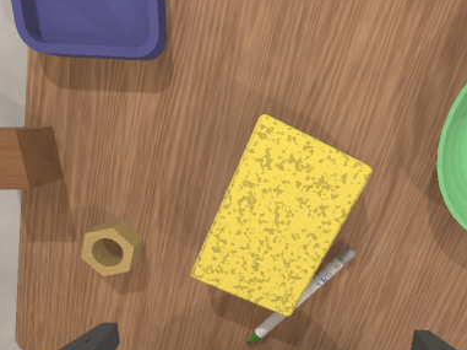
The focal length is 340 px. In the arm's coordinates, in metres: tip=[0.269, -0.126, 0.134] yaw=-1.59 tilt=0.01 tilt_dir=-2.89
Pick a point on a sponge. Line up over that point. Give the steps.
Sponge: at (280, 216)
Where the gripper would land: (268, 221)
Error right in the image ≈ 0.007 m
Error up in the image ≈ 0.003 m
Image right, in the arm's axes = (cos(yaw), sin(yaw)) = (cos(-1.59), sin(-1.59)) = (-0.019, -1.000)
Image up, in the arm's axes = (-sin(yaw), cos(yaw)) = (1.000, -0.019)
Move = error right * image right + error up * image up = 0.007 * (-0.019, -1.000) + 0.003 * (1.000, -0.019) = (0.003, -0.007) m
Goal = tip + move = (0.269, -0.126) + (0.003, -0.007) = (0.272, -0.133) m
Length of the move = sqrt(0.003^2 + (-0.007)^2) = 0.008 m
Lined up to begin with (within 0.02 m)? 0.008 < 0.02, so yes
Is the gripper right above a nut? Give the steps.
Nut: at (106, 258)
Where the gripper would land: (268, 221)
Error right in the image ≈ -0.112 m
Error up in the image ≈ -0.039 m
Image right, in the arm's axes = (cos(yaw), sin(yaw)) = (cos(-1.59), sin(-1.59)) = (-0.019, -1.000)
Image up, in the arm's axes = (-sin(yaw), cos(yaw)) = (1.000, -0.019)
Move = error right * image right + error up * image up = -0.112 * (-0.019, -1.000) + (-0.039) * (1.000, -0.019) = (-0.037, 0.113) m
Goal = tip + move = (0.269, -0.126) + (-0.037, 0.113) = (0.232, -0.013) m
Length of the move = sqrt((-0.037)^2 + 0.113^2) = 0.119 m
Lined up (within 0.02 m)? 0.119 >= 0.02, so no
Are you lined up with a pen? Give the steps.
Pen: at (311, 289)
Where the gripper would land: (268, 221)
Error right in the image ≈ 0.032 m
Error up in the image ≈ -0.059 m
Image right, in the arm's axes = (cos(yaw), sin(yaw)) = (cos(-1.59), sin(-1.59)) = (-0.019, -1.000)
Image up, in the arm's axes = (-sin(yaw), cos(yaw)) = (1.000, -0.019)
Move = error right * image right + error up * image up = 0.032 * (-0.019, -1.000) + (-0.059) * (1.000, -0.019) = (-0.060, -0.031) m
Goal = tip + move = (0.269, -0.126) + (-0.060, -0.031) = (0.209, -0.157) m
Length of the move = sqrt((-0.060)^2 + (-0.031)^2) = 0.068 m
Lined up (within 0.02 m)? 0.068 >= 0.02, so no
